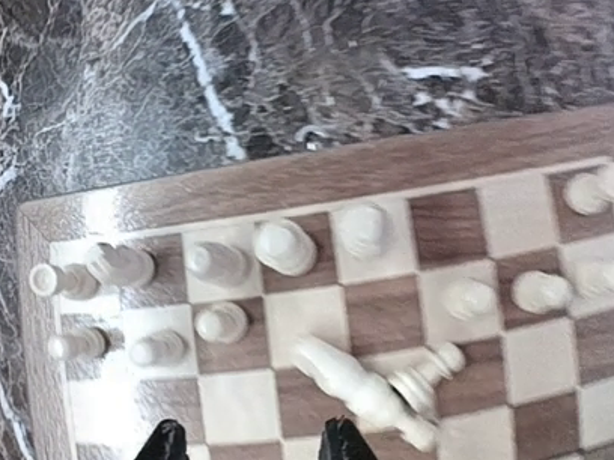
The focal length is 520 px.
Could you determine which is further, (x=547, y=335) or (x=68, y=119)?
(x=68, y=119)

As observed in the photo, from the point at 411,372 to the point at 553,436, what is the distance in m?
0.071

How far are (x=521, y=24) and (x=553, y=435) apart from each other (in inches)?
7.58

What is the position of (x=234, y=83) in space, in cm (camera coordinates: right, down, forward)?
(-3.5, -7.1, 24.1)

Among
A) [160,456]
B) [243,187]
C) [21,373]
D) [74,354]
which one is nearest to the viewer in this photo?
[160,456]

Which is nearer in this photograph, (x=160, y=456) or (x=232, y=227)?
(x=160, y=456)

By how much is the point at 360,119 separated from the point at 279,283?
86 mm

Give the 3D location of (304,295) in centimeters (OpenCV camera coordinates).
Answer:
(-0.1, 2.6, 20.2)

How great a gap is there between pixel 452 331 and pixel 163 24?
0.205 meters

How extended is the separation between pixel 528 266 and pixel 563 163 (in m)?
0.046

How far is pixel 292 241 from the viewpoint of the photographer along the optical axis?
0.157 meters

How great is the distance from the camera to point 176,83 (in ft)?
0.798

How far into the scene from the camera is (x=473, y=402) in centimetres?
19.1

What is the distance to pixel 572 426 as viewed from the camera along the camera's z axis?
186 millimetres

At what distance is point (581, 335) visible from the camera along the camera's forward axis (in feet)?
0.626

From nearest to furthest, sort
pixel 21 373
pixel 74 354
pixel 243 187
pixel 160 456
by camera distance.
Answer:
pixel 160 456, pixel 74 354, pixel 243 187, pixel 21 373

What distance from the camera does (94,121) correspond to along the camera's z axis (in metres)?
0.244

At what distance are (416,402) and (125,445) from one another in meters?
0.121

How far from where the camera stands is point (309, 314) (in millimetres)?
201

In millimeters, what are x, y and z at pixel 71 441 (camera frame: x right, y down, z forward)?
(-102, 97, 200)

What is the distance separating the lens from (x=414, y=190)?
0.669 feet

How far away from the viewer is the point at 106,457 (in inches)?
7.81

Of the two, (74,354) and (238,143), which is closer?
(74,354)
